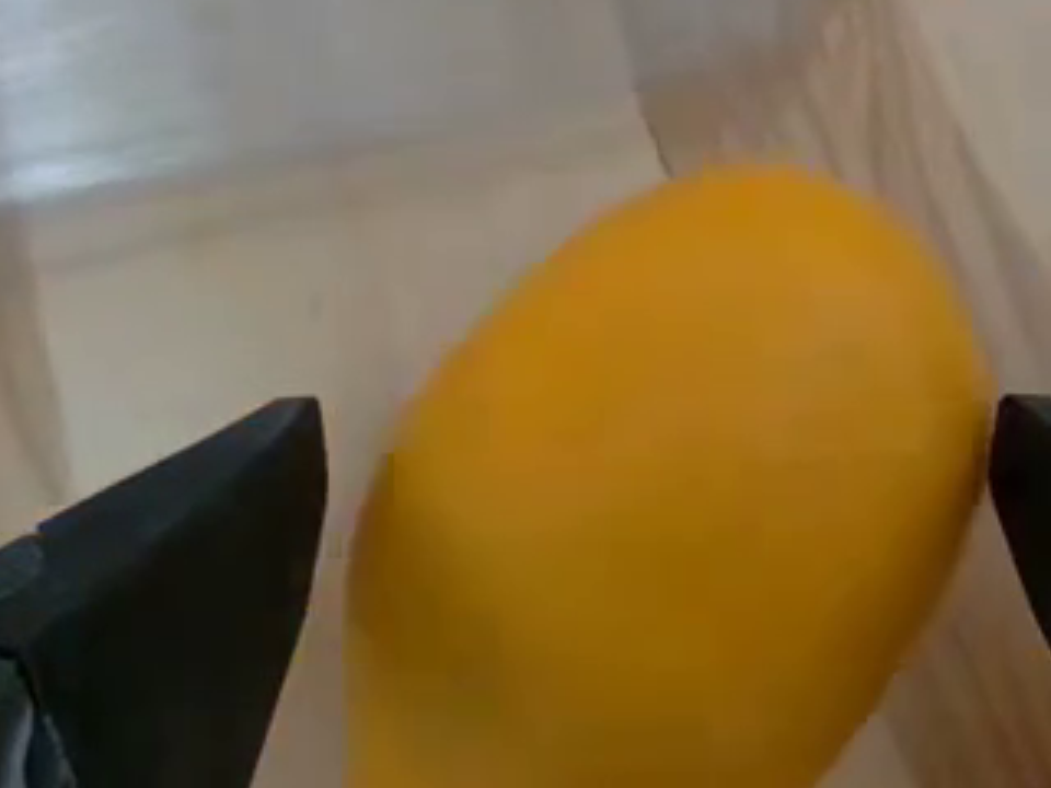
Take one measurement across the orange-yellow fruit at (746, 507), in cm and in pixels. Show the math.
Actual size ≈ 6.1 cm
Edges: (366, 507), (970, 507)
Size in pixels = 970 − 366 = 604 px
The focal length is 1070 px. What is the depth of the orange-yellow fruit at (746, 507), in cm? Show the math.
Depth = focal length × actual size ÷ size in pixels = 1070 × 6.1 ÷ 604 = 10.8 cm
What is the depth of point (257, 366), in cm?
14.1
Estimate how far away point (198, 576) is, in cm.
7.7
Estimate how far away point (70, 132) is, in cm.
14.6
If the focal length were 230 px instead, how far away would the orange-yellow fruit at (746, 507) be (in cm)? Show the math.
Depth = focal length × actual size ÷ size in pixels = 230 × 6.1 ÷ 604 = 2.3 cm
